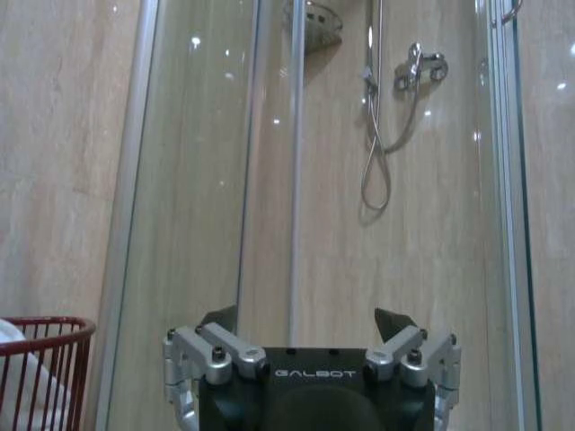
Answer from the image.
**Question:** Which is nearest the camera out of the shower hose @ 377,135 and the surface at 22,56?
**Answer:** The surface at 22,56

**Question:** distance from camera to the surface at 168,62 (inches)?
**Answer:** 32.0 inches

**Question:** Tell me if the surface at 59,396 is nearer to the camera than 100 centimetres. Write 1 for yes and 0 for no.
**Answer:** 1

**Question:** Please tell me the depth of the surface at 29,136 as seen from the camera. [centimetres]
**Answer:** 58.9 centimetres

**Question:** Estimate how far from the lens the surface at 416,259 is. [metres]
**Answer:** 1.162 metres

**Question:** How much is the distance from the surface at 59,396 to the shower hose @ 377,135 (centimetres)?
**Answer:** 125.0 centimetres

